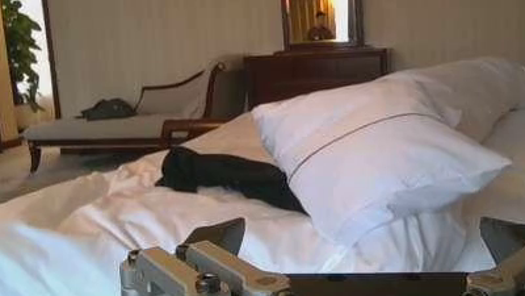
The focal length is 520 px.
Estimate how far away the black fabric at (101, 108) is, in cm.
437.8
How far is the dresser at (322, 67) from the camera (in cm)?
400.6
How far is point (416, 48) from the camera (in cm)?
416.9
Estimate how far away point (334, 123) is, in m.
0.975
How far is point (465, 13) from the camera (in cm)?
406.9
